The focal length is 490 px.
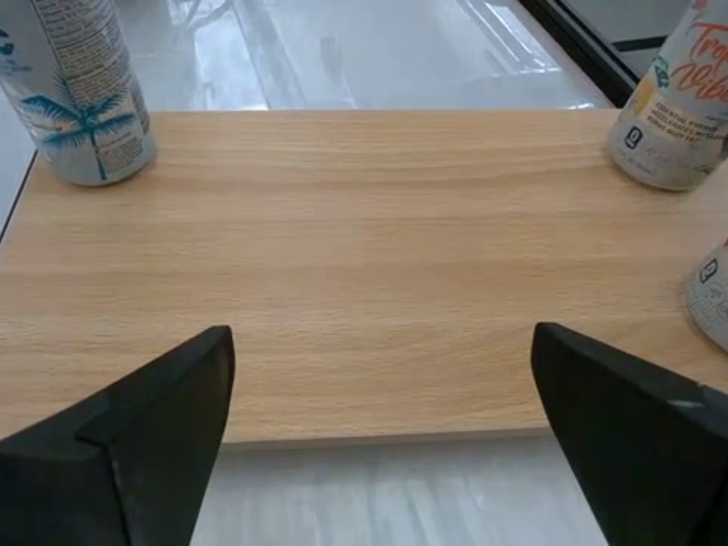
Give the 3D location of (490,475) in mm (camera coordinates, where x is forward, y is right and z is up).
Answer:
(235, 60, -97)

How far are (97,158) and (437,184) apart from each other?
0.177 meters

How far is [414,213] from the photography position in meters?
0.263

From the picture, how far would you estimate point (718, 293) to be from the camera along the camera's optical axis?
0.220 meters

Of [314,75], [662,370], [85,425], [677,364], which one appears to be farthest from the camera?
[314,75]

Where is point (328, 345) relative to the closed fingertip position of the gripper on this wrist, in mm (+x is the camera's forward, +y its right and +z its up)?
(108, -21, -14)

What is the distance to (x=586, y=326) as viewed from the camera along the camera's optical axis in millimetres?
235

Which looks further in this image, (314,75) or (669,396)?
(314,75)

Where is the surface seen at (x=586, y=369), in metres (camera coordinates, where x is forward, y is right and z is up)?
(0.089, 0.039, -0.017)

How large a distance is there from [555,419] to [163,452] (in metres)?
0.074

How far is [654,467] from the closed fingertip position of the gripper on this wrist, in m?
0.053

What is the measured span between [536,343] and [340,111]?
228 mm

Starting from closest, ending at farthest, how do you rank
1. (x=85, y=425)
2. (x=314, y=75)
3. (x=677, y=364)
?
(x=85, y=425) → (x=677, y=364) → (x=314, y=75)

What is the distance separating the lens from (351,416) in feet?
0.662

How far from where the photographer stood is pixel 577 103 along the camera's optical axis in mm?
400

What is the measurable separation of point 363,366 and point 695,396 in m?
0.152

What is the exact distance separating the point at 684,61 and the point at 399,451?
0.220 m

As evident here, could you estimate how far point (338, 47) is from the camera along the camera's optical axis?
41.6cm

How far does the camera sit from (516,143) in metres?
0.297

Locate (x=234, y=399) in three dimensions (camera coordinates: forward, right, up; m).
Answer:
(0.201, -0.054, -0.053)

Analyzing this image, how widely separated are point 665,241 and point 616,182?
4.4 cm

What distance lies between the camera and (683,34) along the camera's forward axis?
0.223 m

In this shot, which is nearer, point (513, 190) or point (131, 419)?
point (131, 419)

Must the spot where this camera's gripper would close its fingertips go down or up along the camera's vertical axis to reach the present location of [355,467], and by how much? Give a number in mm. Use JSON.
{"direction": "down", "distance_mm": 74}

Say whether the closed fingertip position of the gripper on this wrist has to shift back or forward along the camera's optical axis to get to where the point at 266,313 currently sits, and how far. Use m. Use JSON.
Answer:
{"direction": "forward", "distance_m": 0.114}

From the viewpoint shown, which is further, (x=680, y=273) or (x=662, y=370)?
(x=680, y=273)

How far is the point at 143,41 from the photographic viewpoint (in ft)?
1.320
